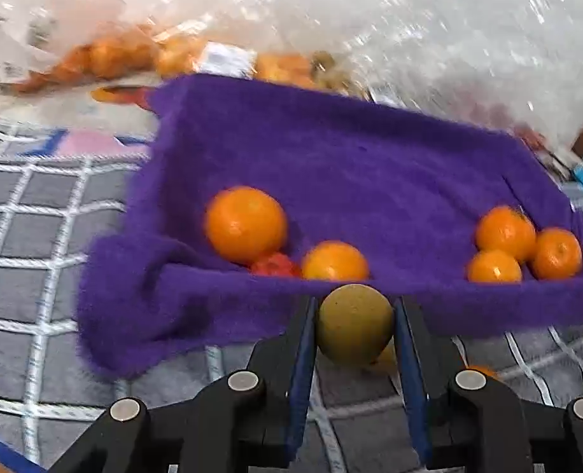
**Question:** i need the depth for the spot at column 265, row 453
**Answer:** roughly 0.069 m

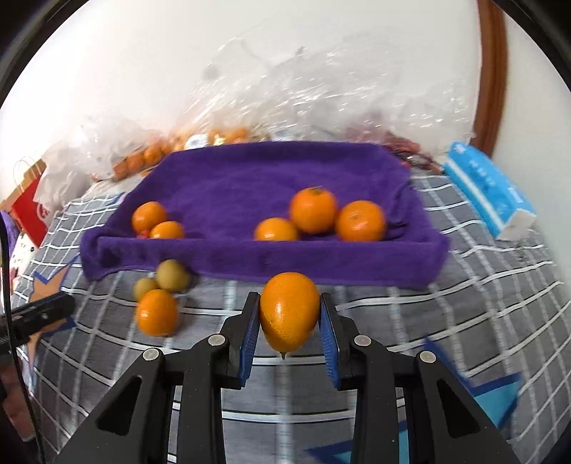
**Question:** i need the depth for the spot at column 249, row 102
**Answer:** roughly 0.330 m

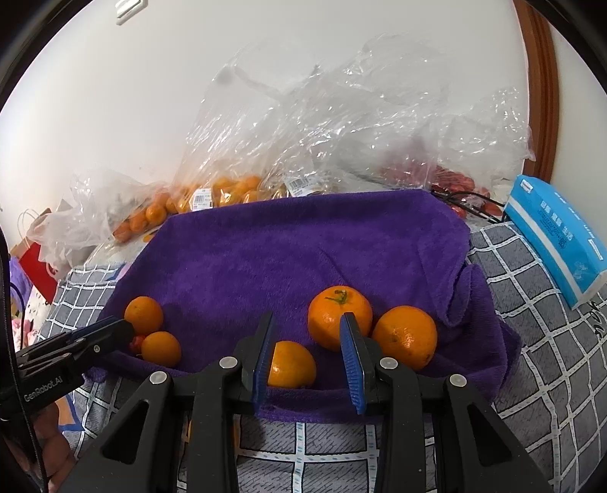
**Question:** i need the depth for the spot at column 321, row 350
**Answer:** roughly 0.149 m

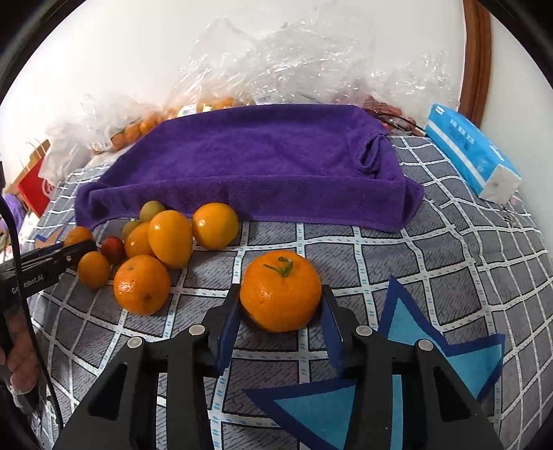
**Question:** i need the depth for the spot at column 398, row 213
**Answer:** roughly 0.141 m

